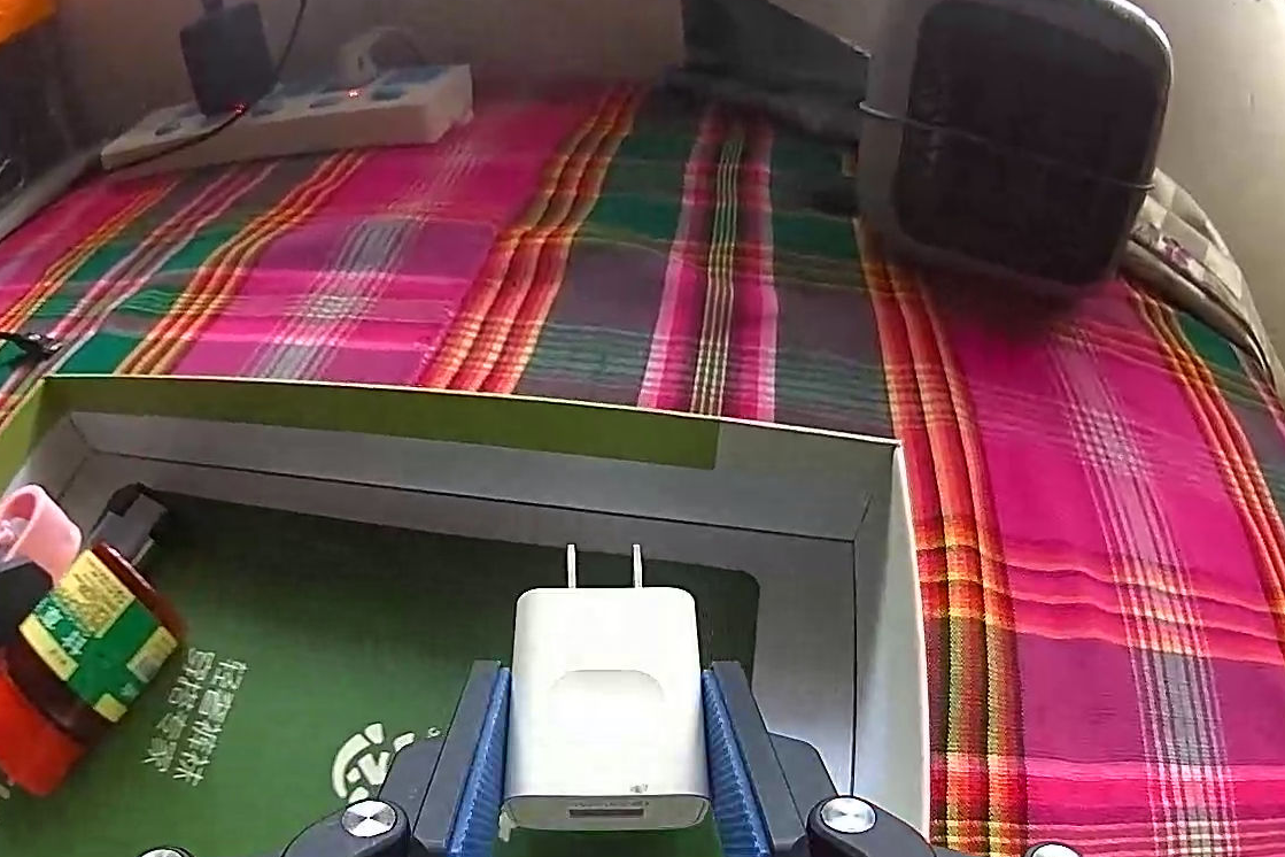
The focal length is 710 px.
(1) If the white plug charger drifted to the left in the image, would it gain clearance from the grey heater?
Solution: yes
(2) In the image, which direction should the grey heater be nudged to increase its distance from the bottle at (80, 653), right or left?
Solution: right
(3) Would moving the gripper rightward in the image take it from the bottle at (80, 653) toward the white plug charger?
Solution: yes
(4) Where, right or left, would the clip be in a left-right mirrored copy of the picture?
Solution: right
(5) A helper must lay a rope straight from the camera to one object. Which requires the shortest rope, the bottle at (80, 653) or the grey heater?
Solution: the bottle
(6) Using a heat-style depth colormap where near is light and far is dark, would the clip or the grey heater be the lighter patch? Answer the grey heater or the clip.
Solution: the clip
